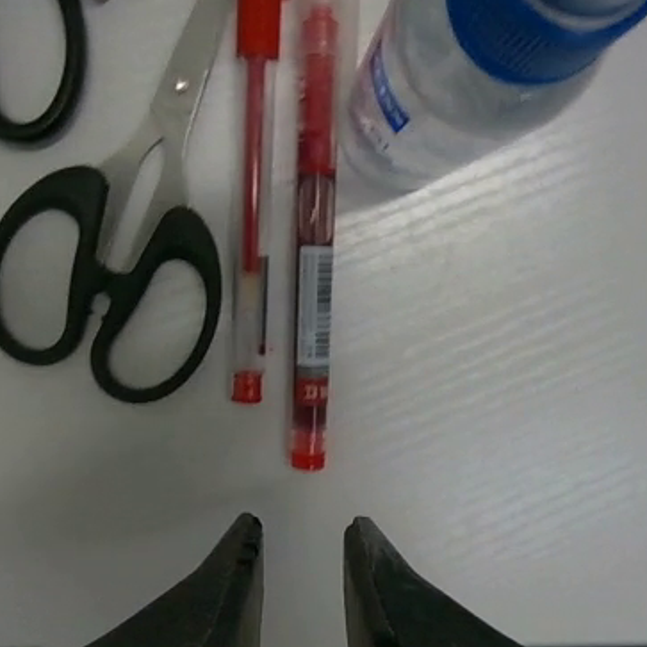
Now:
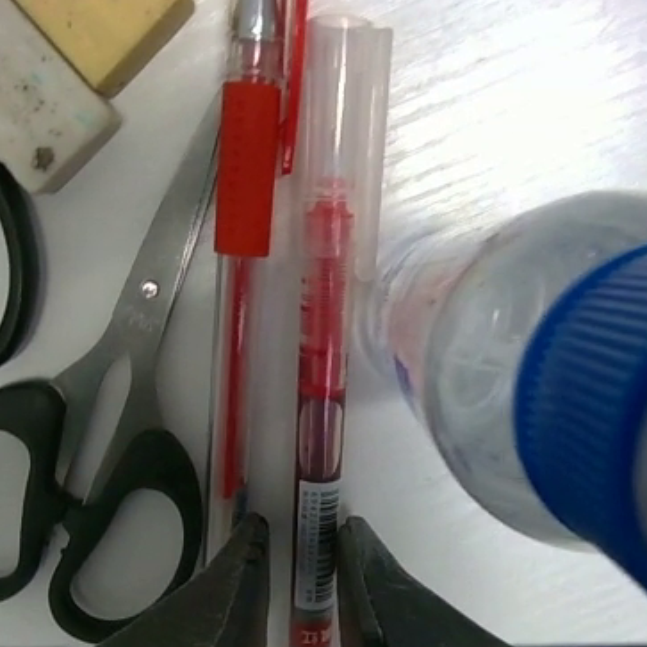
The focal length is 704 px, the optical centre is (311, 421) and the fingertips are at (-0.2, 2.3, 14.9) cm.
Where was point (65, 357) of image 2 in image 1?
[109, 146]
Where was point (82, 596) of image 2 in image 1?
[120, 361]
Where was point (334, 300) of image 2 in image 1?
[325, 91]
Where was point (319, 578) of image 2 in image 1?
[319, 335]
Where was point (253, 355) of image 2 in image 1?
[265, 146]
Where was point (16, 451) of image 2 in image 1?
[67, 228]
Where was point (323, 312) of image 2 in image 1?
[316, 100]
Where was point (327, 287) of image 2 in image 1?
[318, 80]
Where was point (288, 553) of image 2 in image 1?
[290, 317]
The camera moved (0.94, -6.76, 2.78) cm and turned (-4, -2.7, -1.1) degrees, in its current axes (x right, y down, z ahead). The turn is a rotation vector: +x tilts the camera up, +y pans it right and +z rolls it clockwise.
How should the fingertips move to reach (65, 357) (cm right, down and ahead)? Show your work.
Same point in image 1: (109, 146)
Lens distortion: small
With the camera's turn undone = (109, 146) rotated by (4, 2.7, 1.1) degrees = (145, 88)
Parallax in y = 88 − 357 = -269 px
Pixels from centre = 88 − 421 = -333 px
Depth = (focal length × move down − pixels from centre × move ahead) ÷ parallax = (704 × (-6.76) − (-333) × 2.78) ÷ (-269) = (-4759.04 − (-925.74)) ÷ (-269) = -3833.3 ÷ (-269) = 14.3 cm
Right of the camera = (x − centre x) × depth ÷ focal length = (65 − 311) × 14.3 ÷ 704 = -5.0 cm
Down from the camera = (y − centre y) × depth ÷ focal length = (357 − 421) × 14.3 ÷ 704 = -1.3 cm
Offset = (right, down, depth) − fingertips = (-5.0, -1.3, 14.3) − (-0.2, 2.3, 14.9) = (-4.8, -3.6, -0.6) cm
If I closed now, would that point be between the fingertips? no
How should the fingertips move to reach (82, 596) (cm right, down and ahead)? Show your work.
Same point in image 1: (120, 361)
Lens distortion: small
With the camera's turn undone = (120, 361) rotated by (4, 2.7, 1.1) degrees = (155, 309)
Parallax in y = 309 − 596 = -287 px
Pixels from centre = 309 − 421 = -112 px
Depth = (focal length × move down − pixels from centre × move ahead) ÷ parallax = (704 × (-6.76) − (-112) × 2.78) ÷ (-287) = (-4759.04 − (-311.36)) ÷ (-287) = -4447.68 ÷ (-287) = 15.5 cm
Right of the camera = (x − centre x) × depth ÷ focal length = (82 − 311) × 15.5 ÷ 704 = -5.0 cm
Down from the camera = (y − centre y) × depth ÷ focal length = (596 − 421) × 15.5 ÷ 704 = 3.9 cm
Offset = (right, down, depth) − fingertips = (-5.0, 3.9, 15.5) − (-0.2, 2.3, 14.9) = (-4.8, 1.6, 0.6) cm
If I closed now, would that point be between the fingertips? maybe
